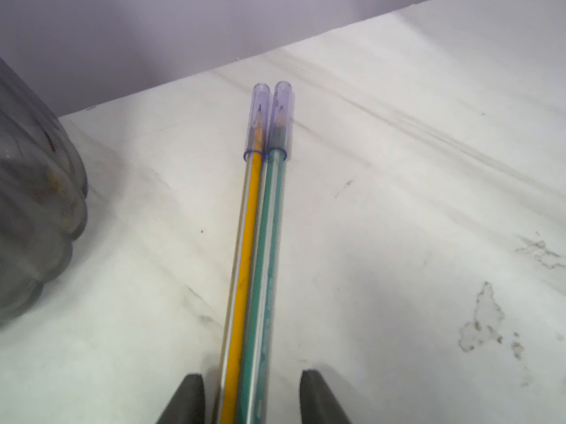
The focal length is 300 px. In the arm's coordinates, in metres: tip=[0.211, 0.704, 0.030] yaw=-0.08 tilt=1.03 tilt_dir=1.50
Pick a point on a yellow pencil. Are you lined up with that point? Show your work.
Yellow pencil: pixel (244, 259)
Going straight down, the gripper lands at: (251, 390)
Gap right in the picture ≈ -0.003 m
Gap up in the picture ≈ 0.044 m
Picture right, in the arm's axes = (cos(yaw), sin(yaw)) = (cos(-0.08), sin(-0.08)) = (0.997, -0.080)
Picture up, in the arm's axes = (-sin(yaw), cos(yaw)) = (0.080, 0.997)
Move = gap right × picture right + gap up × picture up = -0.003 × (0.997, -0.080) + 0.044 × (0.080, 0.997) = (0.001, 0.044) m
Target = tip + move = (0.211, 0.704) + (0.001, 0.044) = (0.212, 0.748) m
Distance to move = √(0.001² + 0.044²) = 0.044 m
Lined up (within 0.02 m)? 0.044 ≥ 0.02, so no
